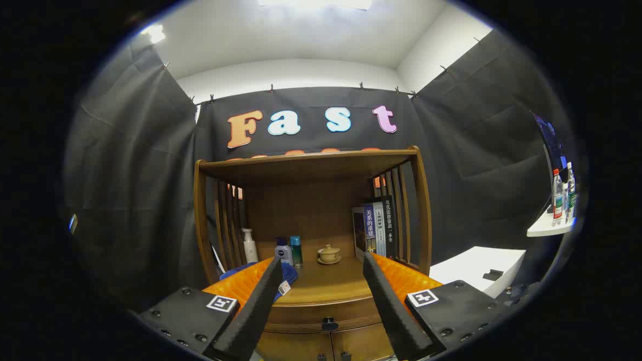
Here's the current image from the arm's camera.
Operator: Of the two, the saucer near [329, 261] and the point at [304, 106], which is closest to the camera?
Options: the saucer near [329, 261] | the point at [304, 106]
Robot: the saucer near [329, 261]
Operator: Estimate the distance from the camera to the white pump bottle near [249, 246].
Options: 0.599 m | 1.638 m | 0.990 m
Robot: 0.599 m
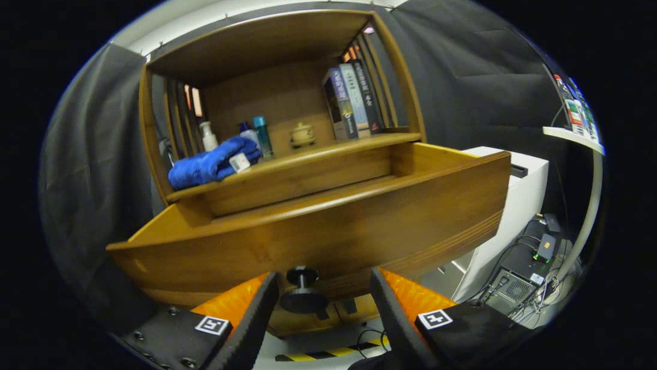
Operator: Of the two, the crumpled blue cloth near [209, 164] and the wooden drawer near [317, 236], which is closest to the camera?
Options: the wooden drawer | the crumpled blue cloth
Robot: the wooden drawer
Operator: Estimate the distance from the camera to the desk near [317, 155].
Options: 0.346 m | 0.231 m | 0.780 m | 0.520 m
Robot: 0.346 m
